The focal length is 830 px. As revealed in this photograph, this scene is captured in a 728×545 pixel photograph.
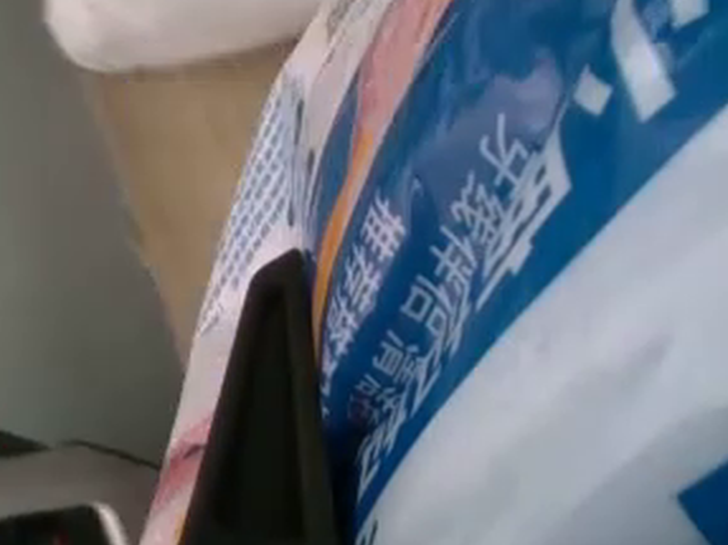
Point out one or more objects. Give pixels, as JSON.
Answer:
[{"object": "pouch", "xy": [658, 285]}]

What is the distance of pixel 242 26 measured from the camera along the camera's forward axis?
0.497 metres

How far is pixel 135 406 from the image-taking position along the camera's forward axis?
1176 millimetres

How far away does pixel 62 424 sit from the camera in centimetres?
115.8

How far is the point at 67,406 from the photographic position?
1.173 metres

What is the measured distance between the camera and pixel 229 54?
1.717ft
